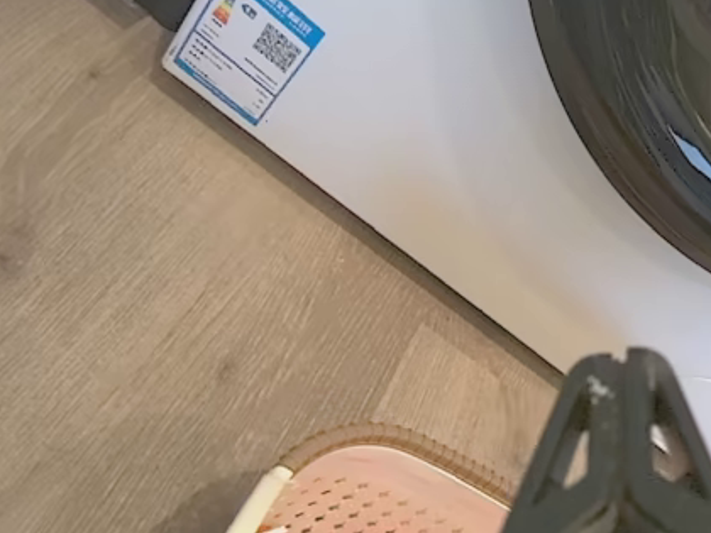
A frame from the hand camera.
The point at [662, 310] is how far from the camera?
A. 30.2 cm B. 122.9 cm C. 60.9 cm D. 15.0 cm
C. 60.9 cm
The point at [244, 290] is how far from the camera?
A. 36.8 cm B. 112.3 cm C. 64.3 cm
C. 64.3 cm
The point at [195, 342] is how far from the camera?
A. 28.9 cm B. 60.5 cm
B. 60.5 cm
